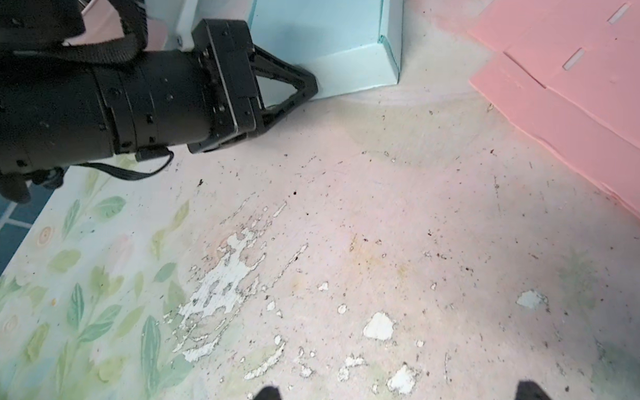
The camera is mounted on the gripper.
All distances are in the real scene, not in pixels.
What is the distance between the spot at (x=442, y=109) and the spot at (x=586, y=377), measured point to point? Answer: About 19.7cm
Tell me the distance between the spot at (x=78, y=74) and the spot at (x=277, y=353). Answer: About 20.3cm
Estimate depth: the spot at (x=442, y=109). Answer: About 27.2cm
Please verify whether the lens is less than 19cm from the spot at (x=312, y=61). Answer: No
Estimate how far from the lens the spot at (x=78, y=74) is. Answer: About 21.5cm
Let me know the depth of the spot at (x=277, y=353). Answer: About 27.7cm
